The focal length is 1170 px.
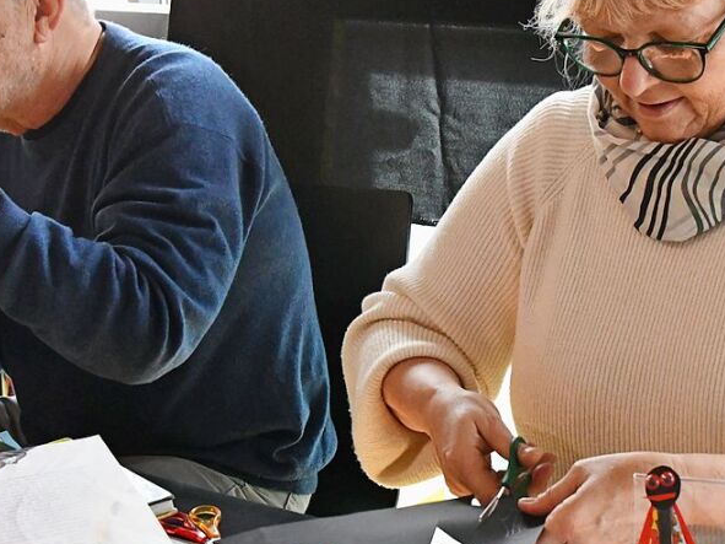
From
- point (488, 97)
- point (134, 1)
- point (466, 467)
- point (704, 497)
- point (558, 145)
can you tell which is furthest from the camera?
point (134, 1)

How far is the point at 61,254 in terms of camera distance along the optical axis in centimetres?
138

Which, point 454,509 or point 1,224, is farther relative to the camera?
point 1,224

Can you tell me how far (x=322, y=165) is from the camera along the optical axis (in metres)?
2.32

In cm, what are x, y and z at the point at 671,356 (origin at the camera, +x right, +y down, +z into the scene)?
(33, 9, 124)

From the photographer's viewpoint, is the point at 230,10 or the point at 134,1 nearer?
the point at 230,10

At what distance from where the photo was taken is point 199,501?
1225 millimetres

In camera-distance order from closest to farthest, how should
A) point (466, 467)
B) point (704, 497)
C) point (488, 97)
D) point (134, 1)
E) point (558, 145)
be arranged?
point (704, 497), point (466, 467), point (558, 145), point (488, 97), point (134, 1)

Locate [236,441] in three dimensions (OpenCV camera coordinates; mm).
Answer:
(-175, 236, 1642)

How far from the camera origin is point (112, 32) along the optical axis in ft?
5.62

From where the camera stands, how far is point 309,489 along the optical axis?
1722 mm

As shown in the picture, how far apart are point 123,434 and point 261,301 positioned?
0.26 m

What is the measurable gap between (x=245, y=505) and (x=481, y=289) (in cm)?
41

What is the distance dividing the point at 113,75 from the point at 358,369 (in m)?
0.56

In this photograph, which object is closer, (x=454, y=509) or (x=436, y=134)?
(x=454, y=509)

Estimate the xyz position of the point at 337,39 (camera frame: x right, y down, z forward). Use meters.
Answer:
(-0.05, -0.45, 2.25)

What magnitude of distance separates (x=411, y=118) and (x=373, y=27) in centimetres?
19

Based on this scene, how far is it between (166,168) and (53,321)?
0.79ft

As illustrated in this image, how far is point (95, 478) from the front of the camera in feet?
3.68

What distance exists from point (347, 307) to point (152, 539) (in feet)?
2.57

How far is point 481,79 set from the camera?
2096 millimetres

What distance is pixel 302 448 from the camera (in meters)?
1.69

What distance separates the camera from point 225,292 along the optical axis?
1520 millimetres
